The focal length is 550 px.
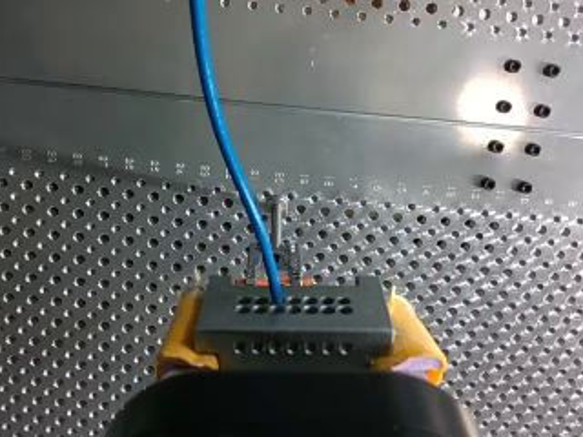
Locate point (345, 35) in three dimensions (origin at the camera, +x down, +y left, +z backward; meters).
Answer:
(-0.136, -0.040, -0.412)

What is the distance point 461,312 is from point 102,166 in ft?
1.064

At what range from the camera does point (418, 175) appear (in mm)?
443

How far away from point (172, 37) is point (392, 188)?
20.5 centimetres

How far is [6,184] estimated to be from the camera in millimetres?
440

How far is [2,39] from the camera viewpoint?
407 mm

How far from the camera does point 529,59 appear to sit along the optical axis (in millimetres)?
420

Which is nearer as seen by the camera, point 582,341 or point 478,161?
point 478,161

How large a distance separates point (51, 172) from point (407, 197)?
0.934 feet

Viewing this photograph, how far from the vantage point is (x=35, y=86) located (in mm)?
417

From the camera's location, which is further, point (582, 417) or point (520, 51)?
point (582, 417)

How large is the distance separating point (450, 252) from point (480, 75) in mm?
143

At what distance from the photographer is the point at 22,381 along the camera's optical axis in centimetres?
48.6

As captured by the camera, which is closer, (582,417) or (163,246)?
(163,246)

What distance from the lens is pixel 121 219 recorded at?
447mm

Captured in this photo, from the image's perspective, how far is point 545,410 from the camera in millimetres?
506

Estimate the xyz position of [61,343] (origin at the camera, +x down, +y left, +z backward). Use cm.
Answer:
(11.0, 20.3, -48.1)

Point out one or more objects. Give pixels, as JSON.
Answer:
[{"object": "clip", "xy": [274, 226]}, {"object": "connector", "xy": [290, 317]}]
